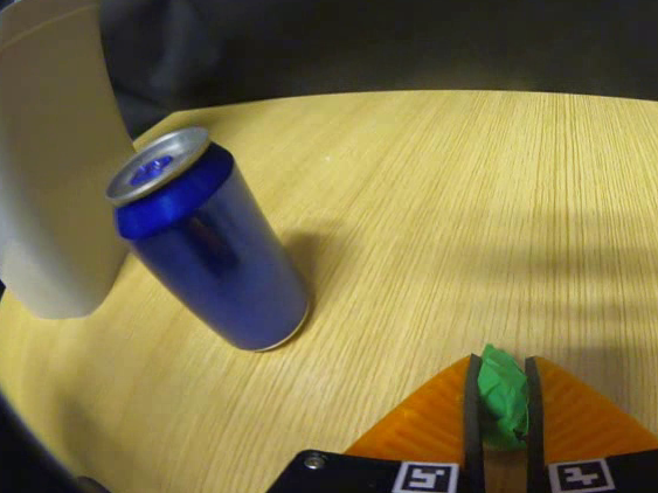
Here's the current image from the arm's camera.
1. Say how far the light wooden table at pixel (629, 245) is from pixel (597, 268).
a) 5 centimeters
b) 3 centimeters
b)
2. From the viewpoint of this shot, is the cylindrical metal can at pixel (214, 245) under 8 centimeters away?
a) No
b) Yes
a)
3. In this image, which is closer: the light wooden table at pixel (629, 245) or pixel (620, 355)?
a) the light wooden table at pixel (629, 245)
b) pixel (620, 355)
b)
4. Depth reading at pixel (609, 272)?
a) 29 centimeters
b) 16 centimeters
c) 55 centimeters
b)
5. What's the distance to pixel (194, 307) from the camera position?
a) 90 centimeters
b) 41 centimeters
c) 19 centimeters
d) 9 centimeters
c)
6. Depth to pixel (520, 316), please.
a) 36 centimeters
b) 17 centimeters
b)
